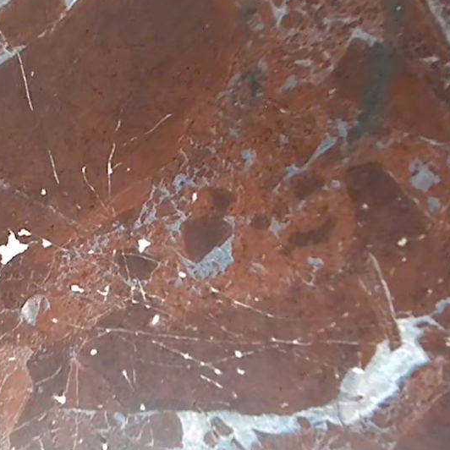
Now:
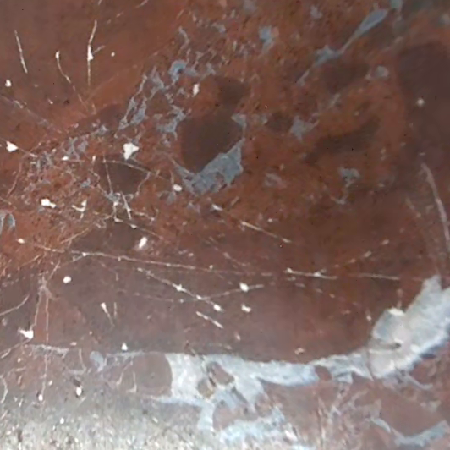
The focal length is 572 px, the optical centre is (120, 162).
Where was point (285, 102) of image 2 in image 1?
[264, 207]
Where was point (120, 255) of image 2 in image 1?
[137, 330]
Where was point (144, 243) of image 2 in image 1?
[156, 320]
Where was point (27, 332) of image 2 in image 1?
[60, 397]
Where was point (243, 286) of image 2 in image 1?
[237, 353]
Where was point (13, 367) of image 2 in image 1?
[48, 429]
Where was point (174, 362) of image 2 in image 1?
[184, 418]
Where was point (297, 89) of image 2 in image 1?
[272, 196]
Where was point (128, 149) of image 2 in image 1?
[142, 244]
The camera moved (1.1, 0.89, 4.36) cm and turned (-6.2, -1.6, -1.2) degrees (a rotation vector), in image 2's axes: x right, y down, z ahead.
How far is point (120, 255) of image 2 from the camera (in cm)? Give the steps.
Match in image 1: (137, 330)
Lens distortion: small, but non-square pixels can throw off triangulation
Estimated depth ≈ 16.5 cm
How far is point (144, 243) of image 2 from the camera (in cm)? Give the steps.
Match in image 1: (156, 320)
Lens distortion: small, but non-square pixels can throw off triangulation
Estimated depth ≈ 16.3 cm
